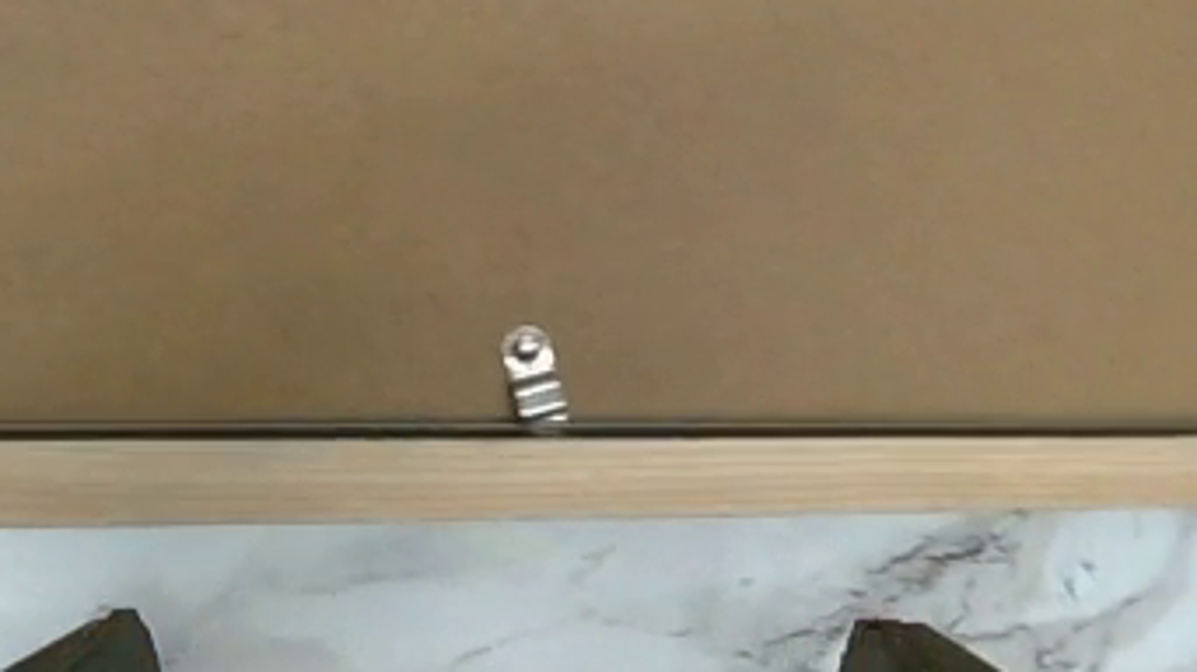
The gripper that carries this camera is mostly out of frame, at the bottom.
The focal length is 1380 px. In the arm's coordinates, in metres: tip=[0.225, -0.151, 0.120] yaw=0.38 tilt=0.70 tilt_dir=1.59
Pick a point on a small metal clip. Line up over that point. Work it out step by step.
Small metal clip: at (533, 365)
Going straight down, the gripper lands at: (382, 482)
Offset right in the image ≈ 0.029 m
Offset up in the image ≈ 0.018 m
Image right, in the arm's axes = (cos(yaw), sin(yaw)) = (cos(0.38), sin(0.38)) = (0.929, 0.371)
Image up, in the arm's axes = (-sin(yaw), cos(yaw)) = (-0.371, 0.929)
Move = offset right · image right + offset up · image up = 0.029 · (0.929, 0.371) + 0.018 · (-0.371, 0.929) = (0.020, 0.027) m
Goal = tip + move = (0.225, -0.151) + (0.020, 0.027) = (0.245, -0.124) m
Distance to move = √(0.020² + 0.027²) = 0.034 m
Already lined up (within 0.02 m)? 0.034 ≥ 0.02, so no
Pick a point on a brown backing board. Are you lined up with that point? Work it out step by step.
Brown backing board: at (1016, 29)
Going straight down, the gripper lands at: (382, 482)
Offset right in the image ≈ 0.123 m
Offset up in the image ≈ 0.077 m
Image right, in the arm's axes = (cos(yaw), sin(yaw)) = (cos(0.38), sin(0.38)) = (0.929, 0.371)
Image up, in the arm's axes = (-sin(yaw), cos(yaw)) = (-0.371, 0.929)
Move = offset right · image right + offset up · image up = 0.123 · (0.929, 0.371) + 0.077 · (-0.371, 0.929) = (0.086, 0.117) m
Goal = tip + move = (0.225, -0.151) + (0.086, 0.117) = (0.311, -0.034) m
Distance to move = √(0.086² + 0.117²) = 0.145 m
Lined up (within 0.02 m)? 0.145 ≥ 0.02, so no
